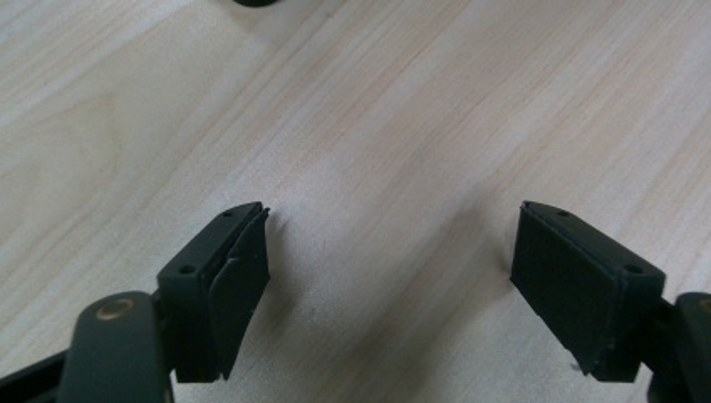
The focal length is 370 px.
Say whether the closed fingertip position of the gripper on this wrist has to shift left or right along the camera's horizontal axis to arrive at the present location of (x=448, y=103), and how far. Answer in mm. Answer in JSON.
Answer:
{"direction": "right", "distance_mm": 20}

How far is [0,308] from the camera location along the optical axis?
0.336 ft

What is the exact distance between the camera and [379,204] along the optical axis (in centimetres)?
11.1

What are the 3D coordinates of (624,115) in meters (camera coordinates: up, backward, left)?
(0.028, -0.118, -0.088)

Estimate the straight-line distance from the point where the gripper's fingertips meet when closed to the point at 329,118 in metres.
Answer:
0.04

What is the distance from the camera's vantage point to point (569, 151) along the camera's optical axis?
0.12 meters

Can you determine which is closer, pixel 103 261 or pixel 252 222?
pixel 252 222

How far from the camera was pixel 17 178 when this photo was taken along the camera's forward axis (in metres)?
0.11

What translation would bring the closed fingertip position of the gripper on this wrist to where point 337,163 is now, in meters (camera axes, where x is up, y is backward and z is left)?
(0.019, 0.001, 0.015)

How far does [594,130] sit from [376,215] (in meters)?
0.08

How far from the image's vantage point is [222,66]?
117mm

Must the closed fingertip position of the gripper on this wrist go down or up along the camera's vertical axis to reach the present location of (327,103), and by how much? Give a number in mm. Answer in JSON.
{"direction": "up", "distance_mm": 39}

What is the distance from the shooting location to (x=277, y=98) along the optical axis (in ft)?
0.38

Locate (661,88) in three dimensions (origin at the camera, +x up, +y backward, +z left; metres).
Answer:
(0.038, -0.120, -0.102)

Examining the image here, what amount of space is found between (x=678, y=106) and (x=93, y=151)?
18.8 cm

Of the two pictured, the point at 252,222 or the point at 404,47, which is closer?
the point at 252,222

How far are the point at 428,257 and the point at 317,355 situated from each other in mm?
42

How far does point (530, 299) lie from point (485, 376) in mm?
29

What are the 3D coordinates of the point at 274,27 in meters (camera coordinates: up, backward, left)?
(0.058, -0.120, 0.027)

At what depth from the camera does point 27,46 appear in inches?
4.59

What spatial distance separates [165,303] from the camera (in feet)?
0.20

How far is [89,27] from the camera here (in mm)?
118

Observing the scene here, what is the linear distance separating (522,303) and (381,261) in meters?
0.04

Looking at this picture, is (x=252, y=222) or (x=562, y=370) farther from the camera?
(x=562, y=370)

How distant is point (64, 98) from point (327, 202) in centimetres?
9.0
